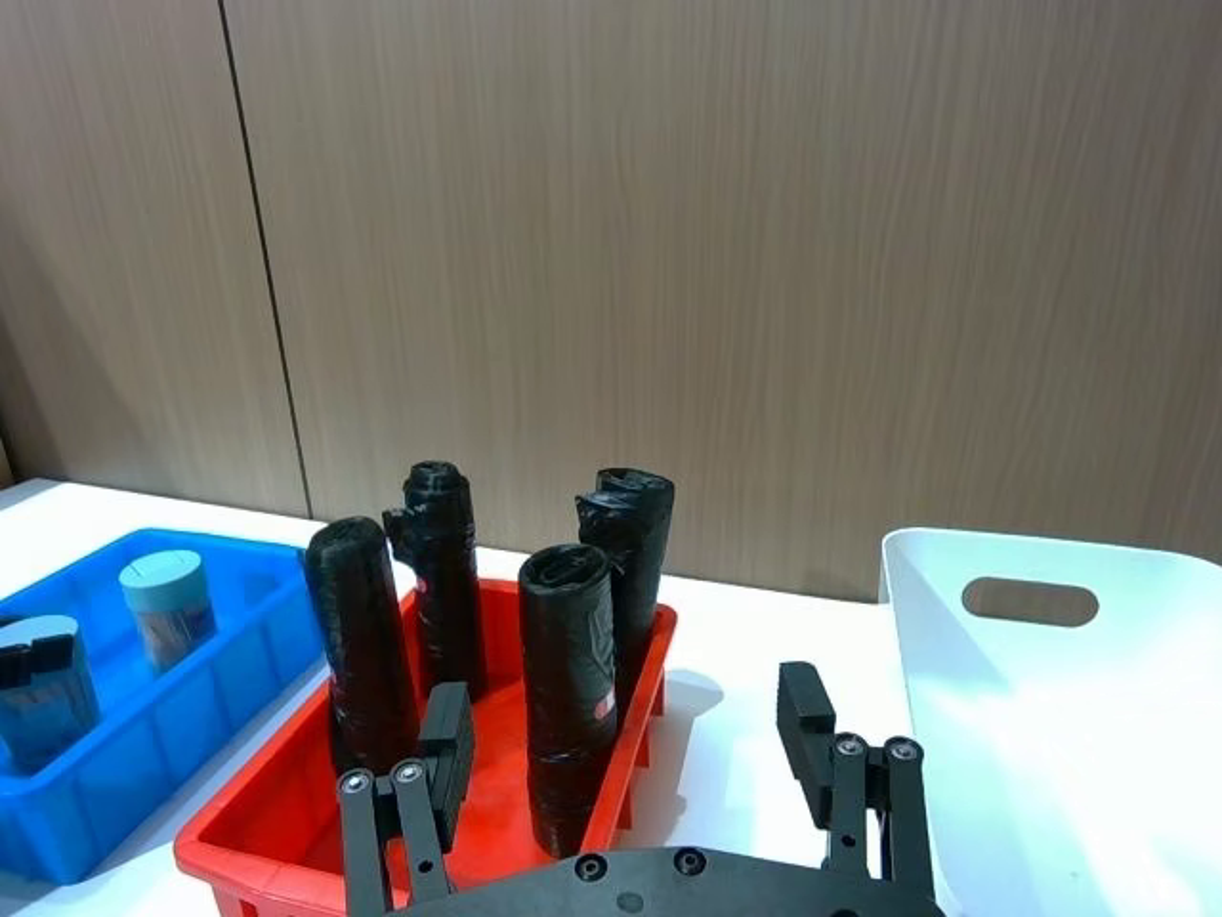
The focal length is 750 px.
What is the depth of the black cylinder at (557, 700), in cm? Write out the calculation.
Physical size: about 4.1 cm
Edges: (527, 702), (613, 698)
Size in pixels = sqrt((613 - 527)^2 + (702 - 698)^2) = 86 px
Distance = focal length * physical size / size in pixels = 750 * 4.1 / 86 = 35.8 cm
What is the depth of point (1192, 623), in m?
0.439
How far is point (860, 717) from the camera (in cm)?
48.8
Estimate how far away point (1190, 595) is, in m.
0.438
